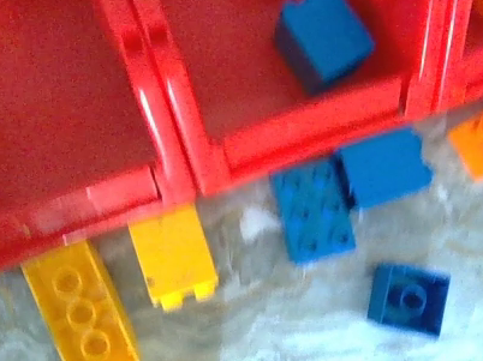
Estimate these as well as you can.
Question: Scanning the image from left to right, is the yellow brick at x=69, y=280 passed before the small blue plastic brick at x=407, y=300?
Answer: yes

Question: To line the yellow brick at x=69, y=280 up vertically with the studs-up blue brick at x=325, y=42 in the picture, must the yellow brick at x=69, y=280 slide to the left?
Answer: no

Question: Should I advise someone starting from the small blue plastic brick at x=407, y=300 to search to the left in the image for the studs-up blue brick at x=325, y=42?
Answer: yes

